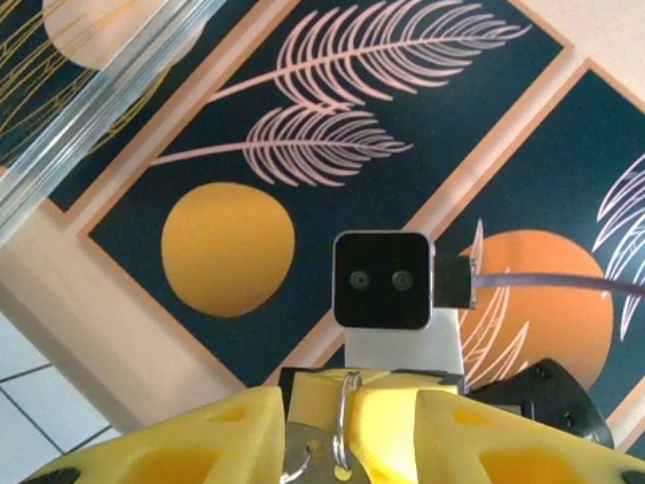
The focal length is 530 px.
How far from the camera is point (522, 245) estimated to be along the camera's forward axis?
671 millimetres

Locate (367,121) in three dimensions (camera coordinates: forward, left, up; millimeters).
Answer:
(692, -60, 160)

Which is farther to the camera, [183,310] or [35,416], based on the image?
[183,310]

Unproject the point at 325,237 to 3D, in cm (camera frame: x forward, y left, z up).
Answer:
(69.4, -0.5, 0.7)

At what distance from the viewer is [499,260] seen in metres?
0.673

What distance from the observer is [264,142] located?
0.704 metres

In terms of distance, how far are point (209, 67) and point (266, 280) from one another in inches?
11.71

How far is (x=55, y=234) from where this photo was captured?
72.4 centimetres

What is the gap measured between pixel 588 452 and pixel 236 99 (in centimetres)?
69.3

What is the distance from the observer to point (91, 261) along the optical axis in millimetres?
719

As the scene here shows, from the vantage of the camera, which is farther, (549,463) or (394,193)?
(394,193)

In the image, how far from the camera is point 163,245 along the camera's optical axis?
71.2cm

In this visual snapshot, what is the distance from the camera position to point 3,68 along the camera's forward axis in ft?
1.840

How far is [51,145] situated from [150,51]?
17.8 centimetres

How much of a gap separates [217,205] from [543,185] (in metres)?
0.427

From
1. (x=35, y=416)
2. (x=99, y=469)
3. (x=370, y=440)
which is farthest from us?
(x=35, y=416)

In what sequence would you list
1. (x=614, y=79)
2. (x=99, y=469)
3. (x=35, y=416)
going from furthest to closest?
(x=614, y=79), (x=35, y=416), (x=99, y=469)

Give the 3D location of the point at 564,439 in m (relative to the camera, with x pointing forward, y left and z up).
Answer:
(0.072, -0.033, -0.027)

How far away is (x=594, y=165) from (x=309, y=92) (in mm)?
383

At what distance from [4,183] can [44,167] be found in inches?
2.11

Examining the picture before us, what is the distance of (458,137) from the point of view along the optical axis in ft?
2.235

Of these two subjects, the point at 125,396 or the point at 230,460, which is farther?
the point at 125,396

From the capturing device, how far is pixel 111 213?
71.9 cm
